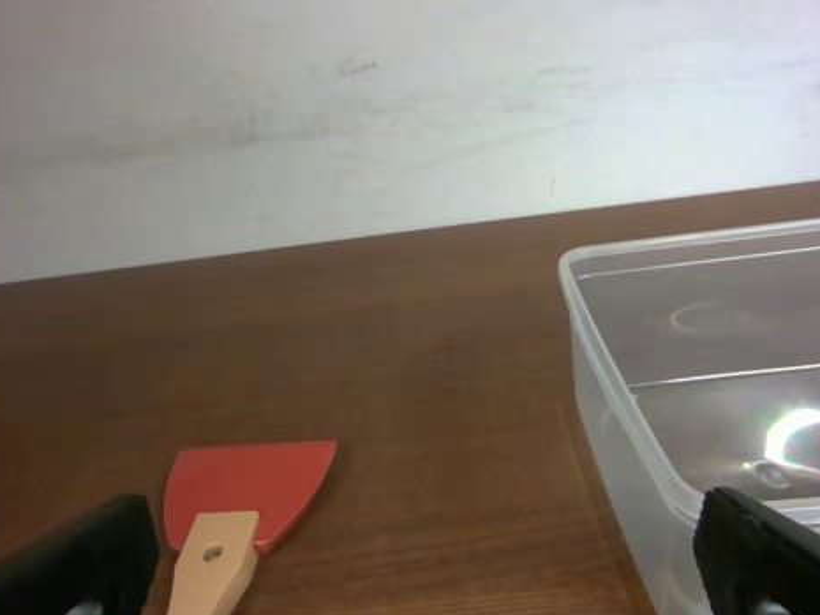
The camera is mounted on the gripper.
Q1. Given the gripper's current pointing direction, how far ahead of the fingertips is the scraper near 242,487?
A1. Roughly 16.9 cm.

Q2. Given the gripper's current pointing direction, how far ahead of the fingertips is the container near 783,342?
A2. Roughly 23.9 cm.

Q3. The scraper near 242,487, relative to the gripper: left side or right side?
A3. Left.

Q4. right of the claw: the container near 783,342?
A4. Yes.

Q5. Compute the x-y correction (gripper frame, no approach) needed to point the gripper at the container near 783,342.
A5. Right: 21.8 cm, then down: 9.5 cm.

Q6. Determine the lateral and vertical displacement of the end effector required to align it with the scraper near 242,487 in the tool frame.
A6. Left: 10.3 cm, then down: 14.8 cm.

